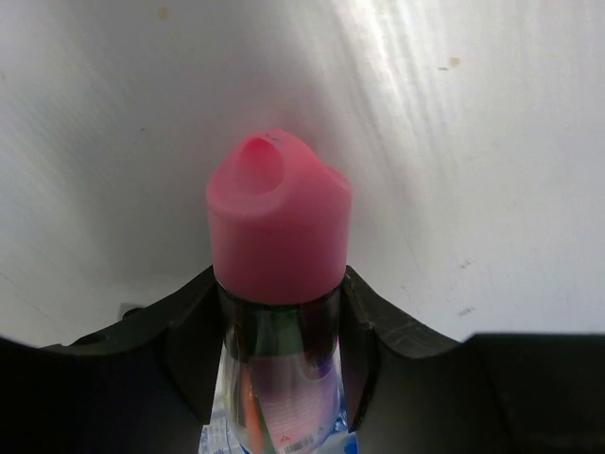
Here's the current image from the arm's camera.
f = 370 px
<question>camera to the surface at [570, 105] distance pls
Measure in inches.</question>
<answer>Somewhere near 4.9 in.</answer>
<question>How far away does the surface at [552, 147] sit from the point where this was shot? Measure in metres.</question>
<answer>It's 0.134 m away.</answer>
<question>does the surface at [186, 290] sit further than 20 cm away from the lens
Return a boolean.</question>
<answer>False</answer>
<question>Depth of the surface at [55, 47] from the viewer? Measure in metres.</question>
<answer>I'd estimate 0.106 m.</answer>
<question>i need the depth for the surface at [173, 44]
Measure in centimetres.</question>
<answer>That's 10.7 cm.</answer>
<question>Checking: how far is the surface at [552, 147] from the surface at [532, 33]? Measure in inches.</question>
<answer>That's roughly 1.7 in.</answer>
